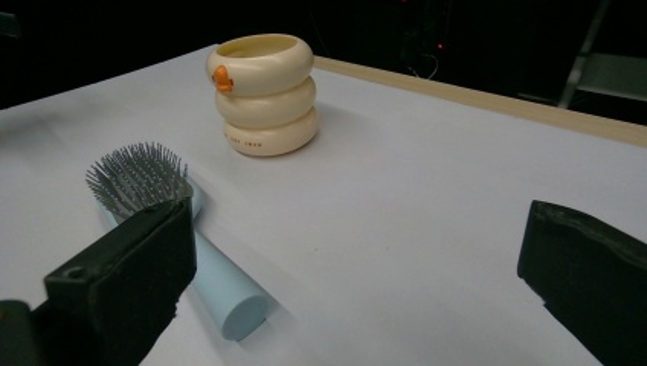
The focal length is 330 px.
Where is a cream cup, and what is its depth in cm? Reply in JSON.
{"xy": [260, 64], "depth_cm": 28.4}
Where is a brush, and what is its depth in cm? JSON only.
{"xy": [138, 179], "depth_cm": 28.3}
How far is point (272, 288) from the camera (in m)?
0.22
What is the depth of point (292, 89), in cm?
30.8
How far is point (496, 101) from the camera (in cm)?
44.1
